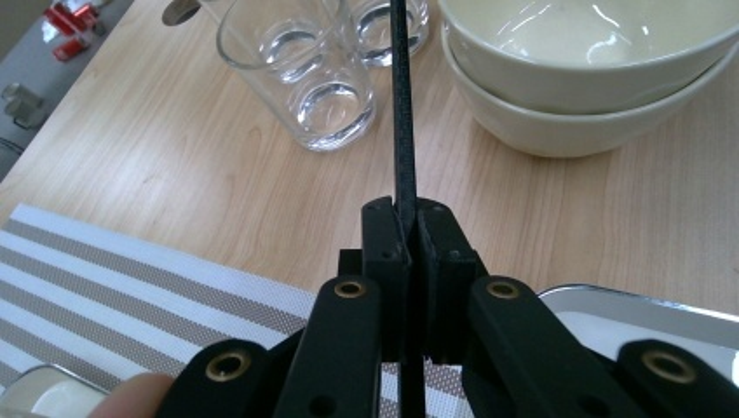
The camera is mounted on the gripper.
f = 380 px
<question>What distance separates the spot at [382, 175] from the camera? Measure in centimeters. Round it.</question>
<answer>Around 24 centimeters.</answer>
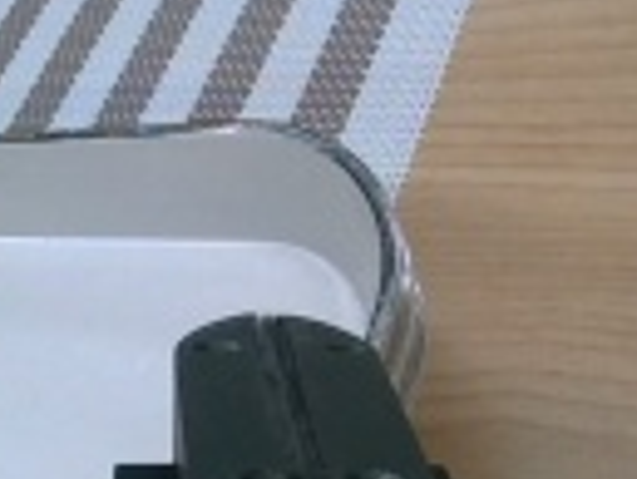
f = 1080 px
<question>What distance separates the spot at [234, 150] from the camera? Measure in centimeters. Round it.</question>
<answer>Around 16 centimeters.</answer>
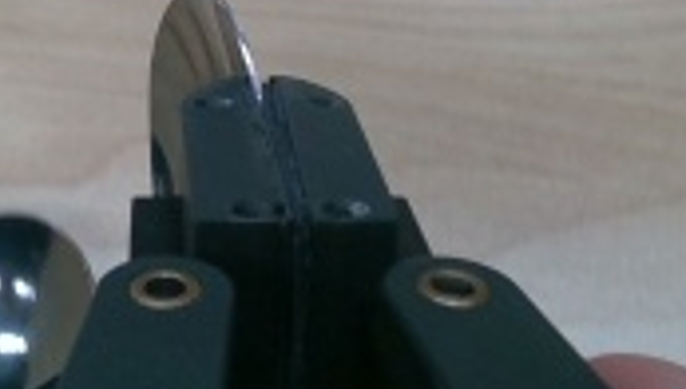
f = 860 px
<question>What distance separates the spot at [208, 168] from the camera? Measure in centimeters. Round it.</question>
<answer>Around 9 centimeters.</answer>
